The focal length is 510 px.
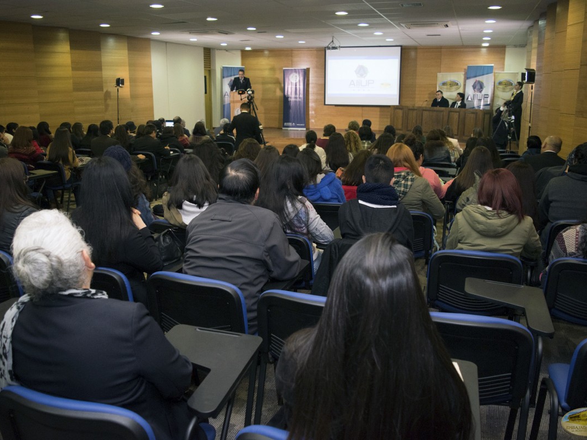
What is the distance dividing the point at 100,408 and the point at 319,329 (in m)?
0.58

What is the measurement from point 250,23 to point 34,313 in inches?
396

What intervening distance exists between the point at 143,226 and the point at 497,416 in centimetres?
208

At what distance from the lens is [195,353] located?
5.38ft

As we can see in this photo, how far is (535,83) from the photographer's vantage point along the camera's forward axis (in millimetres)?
9031

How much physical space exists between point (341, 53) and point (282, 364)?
54.8 feet

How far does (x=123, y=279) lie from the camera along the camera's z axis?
2325 mm

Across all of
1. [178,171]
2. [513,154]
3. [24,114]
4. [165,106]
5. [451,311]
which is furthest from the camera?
[165,106]

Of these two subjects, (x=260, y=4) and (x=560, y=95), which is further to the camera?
(x=260, y=4)

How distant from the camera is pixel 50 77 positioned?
11232 millimetres

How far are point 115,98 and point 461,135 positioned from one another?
9308mm

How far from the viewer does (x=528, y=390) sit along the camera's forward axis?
1.99 m

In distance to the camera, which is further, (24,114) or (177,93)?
(177,93)

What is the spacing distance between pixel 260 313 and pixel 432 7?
25.0ft

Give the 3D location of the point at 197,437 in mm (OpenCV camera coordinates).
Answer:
(-302, 687, 1599)

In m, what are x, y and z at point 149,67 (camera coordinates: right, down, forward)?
(-4.12, -4.36, 14.50)

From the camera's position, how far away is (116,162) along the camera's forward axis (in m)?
2.67

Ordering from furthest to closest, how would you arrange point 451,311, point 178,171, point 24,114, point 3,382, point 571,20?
point 24,114 → point 571,20 → point 178,171 → point 451,311 → point 3,382

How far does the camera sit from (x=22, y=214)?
3.07 metres

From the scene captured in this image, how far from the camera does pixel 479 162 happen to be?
4502mm

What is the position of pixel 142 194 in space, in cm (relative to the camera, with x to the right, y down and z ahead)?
(-121, -20, 404)

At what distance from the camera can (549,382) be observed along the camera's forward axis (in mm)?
1967

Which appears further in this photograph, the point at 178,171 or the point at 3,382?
the point at 178,171
